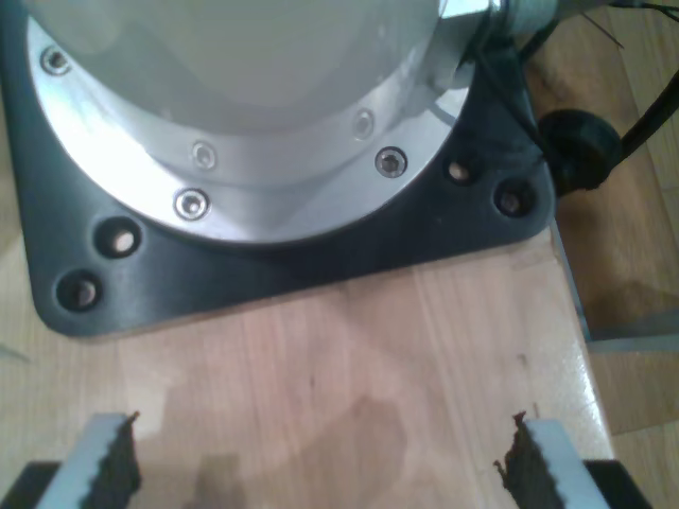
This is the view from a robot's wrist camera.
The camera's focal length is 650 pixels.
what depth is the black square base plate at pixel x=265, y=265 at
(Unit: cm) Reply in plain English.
The range from the camera to the black square base plate at pixel x=265, y=265 is 17.9 cm.
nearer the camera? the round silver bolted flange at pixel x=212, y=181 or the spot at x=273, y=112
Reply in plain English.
Depth-wise, of the round silver bolted flange at pixel x=212, y=181 and the spot at x=273, y=112, the nearer is the spot at x=273, y=112.
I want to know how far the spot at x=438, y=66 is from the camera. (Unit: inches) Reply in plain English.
The estimated depth of the spot at x=438, y=66 from the camera is 6.6 in.
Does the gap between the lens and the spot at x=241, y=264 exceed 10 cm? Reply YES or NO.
YES.
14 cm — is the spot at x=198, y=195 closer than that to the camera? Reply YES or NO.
NO.
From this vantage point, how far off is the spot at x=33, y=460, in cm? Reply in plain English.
The spot at x=33, y=460 lies at roughly 17.3 cm from the camera.
